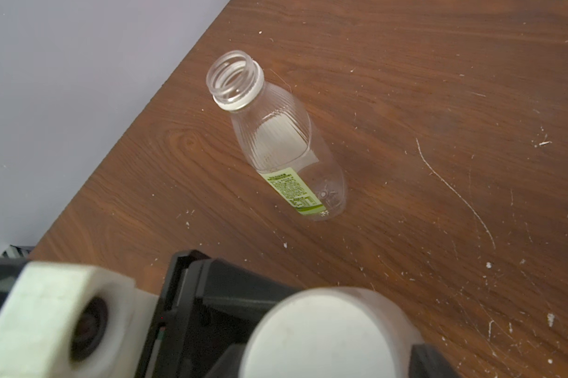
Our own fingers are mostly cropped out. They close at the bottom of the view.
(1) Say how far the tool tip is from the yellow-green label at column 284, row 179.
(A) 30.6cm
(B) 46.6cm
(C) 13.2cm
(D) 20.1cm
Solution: D
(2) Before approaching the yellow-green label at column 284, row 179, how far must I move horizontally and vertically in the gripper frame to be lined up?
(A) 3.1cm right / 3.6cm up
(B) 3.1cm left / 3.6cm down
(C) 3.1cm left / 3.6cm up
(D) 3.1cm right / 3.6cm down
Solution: B
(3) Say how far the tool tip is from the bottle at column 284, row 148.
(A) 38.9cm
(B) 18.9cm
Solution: B
